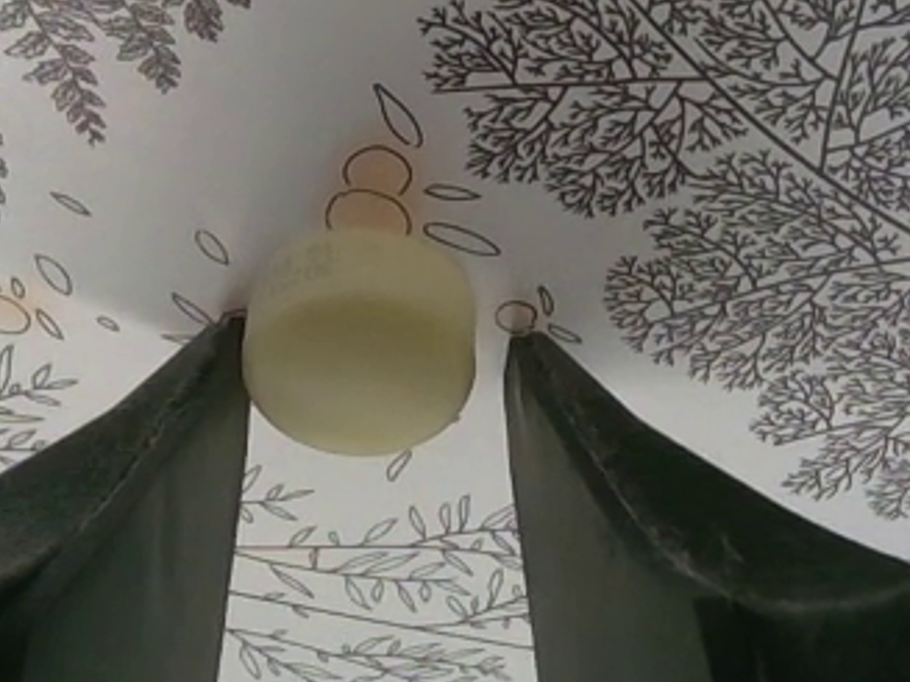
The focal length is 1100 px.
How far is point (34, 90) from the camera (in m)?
0.129
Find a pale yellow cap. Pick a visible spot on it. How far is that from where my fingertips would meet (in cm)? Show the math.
Where the fingertips would meet: at (373, 348), depth: about 14.9 cm
Pale yellow cap: at (360, 338), depth: about 13.8 cm
Ahead = object depth - fingertip depth = 13.8 - 14.9 = -1.1 cm
Right of the fingertips: about -0.2 cm
Down from the fingertips: about -0.3 cm
Total distance = sqrt(ahead^2 + right^2 + down^2) = sqrt((-1.1)^2 + (-0.2)^2 + (-0.3)^2) = 1.2 cm
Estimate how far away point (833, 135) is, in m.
0.129
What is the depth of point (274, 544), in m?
0.173
